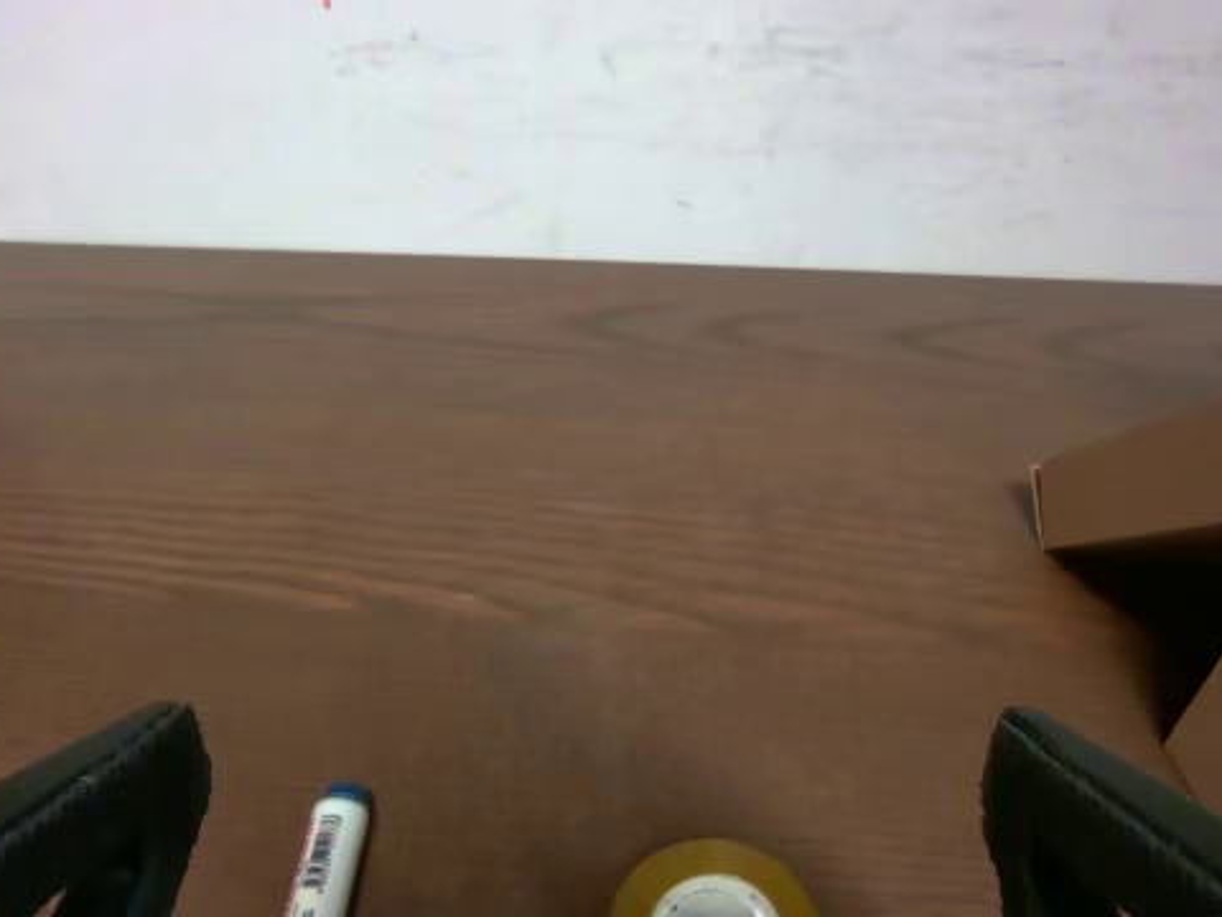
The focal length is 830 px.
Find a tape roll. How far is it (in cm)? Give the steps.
Location: (714, 877)
Endpoints: (627, 877), (795, 877)
Size in pixels = 795 − 627 = 168 px
Physical size ≈ 4.4 cm
Distance = focal length × physical size ÷ size in pixels = 830 × 4.4 ÷ 168 = 21.7 cm
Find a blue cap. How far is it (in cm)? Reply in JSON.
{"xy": [339, 790], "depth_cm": 23.9}
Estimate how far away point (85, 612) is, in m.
0.315
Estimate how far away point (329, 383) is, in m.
0.456
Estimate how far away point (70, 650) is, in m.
0.299
